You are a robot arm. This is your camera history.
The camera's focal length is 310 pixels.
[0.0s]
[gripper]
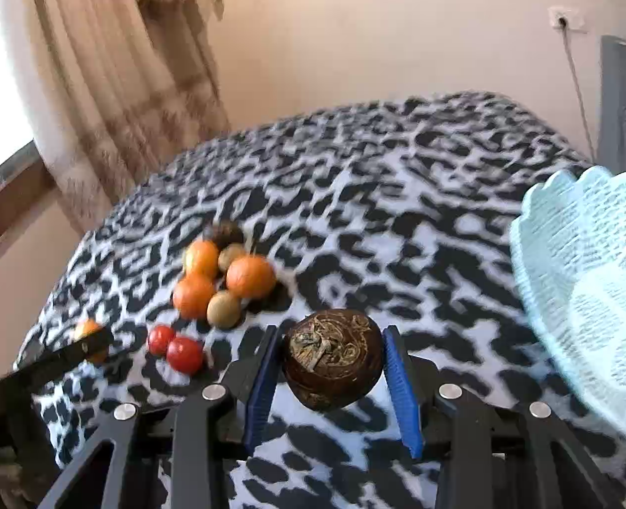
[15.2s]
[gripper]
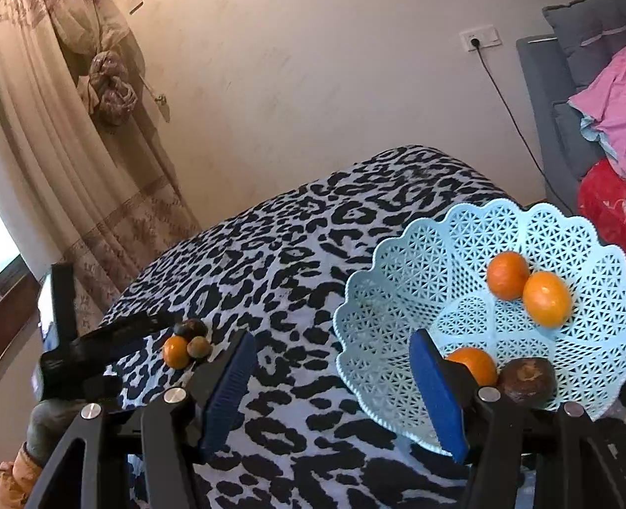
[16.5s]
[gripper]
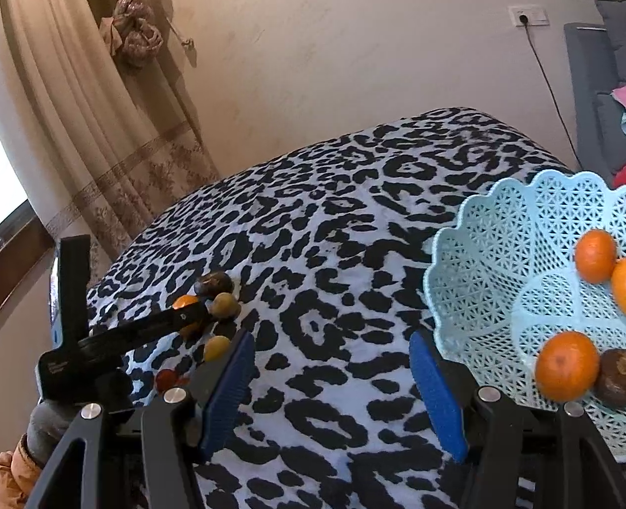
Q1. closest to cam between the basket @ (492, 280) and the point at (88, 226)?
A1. It's the basket @ (492, 280).

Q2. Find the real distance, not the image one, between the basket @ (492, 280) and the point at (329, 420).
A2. The distance is about 0.149 m.

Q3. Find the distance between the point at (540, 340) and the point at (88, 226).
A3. I get 0.964 m.

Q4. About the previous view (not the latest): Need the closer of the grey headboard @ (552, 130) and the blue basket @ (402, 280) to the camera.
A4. The blue basket is nearer.

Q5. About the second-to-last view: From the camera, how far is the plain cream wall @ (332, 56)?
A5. About 1.034 m.

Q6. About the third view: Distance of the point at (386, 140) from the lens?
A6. About 0.481 m from the camera.

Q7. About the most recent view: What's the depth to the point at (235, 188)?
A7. I'd estimate 0.562 m.

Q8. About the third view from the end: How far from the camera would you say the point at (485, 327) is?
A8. Estimated at 0.167 m.

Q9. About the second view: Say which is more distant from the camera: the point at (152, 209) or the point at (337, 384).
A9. That would be the point at (152, 209).

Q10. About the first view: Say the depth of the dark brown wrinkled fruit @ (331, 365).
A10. It's about 0.102 m away.

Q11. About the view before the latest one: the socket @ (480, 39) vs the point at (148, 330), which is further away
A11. the socket @ (480, 39)

